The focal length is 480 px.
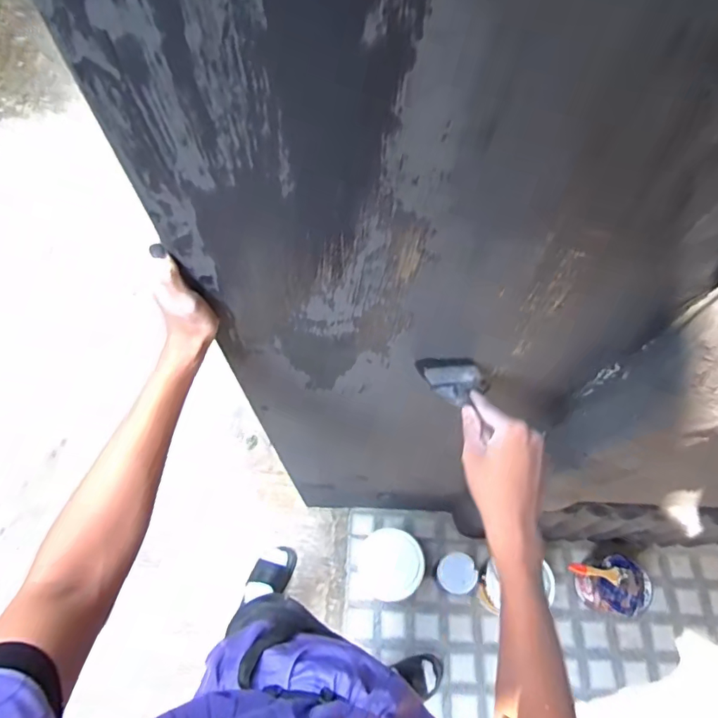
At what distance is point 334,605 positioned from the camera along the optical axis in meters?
1.471

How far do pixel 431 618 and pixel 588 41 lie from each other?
1.557m

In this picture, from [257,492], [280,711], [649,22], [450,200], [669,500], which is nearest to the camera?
[649,22]

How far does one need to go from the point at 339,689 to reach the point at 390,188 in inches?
19.84

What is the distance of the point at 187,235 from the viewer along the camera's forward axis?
39.2cm

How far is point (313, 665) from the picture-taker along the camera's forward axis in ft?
1.743

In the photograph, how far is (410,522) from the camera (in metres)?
1.613

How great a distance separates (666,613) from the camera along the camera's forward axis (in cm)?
149.0

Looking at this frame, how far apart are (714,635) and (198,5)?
1995 millimetres

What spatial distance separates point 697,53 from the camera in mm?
260

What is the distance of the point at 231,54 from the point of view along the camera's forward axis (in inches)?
10.29

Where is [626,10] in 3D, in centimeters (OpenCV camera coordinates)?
(13.4, -17.5, 24.0)

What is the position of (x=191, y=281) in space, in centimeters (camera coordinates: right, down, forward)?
(-15.6, -7.2, 44.5)

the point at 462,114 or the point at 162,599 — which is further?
the point at 162,599

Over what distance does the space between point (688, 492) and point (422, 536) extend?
79.9cm

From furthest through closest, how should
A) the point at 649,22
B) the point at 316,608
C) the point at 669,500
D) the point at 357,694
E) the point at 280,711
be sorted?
the point at 316,608
the point at 669,500
the point at 357,694
the point at 280,711
the point at 649,22

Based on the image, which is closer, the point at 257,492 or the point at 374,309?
the point at 374,309

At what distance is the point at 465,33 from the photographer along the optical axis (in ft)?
0.819

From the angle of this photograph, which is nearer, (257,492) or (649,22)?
(649,22)

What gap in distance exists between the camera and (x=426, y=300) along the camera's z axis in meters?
0.481

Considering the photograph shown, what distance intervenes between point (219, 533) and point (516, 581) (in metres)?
1.419

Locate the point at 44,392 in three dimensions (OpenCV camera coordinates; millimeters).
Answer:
(-1298, 138, 1975)

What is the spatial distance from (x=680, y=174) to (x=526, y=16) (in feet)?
0.581
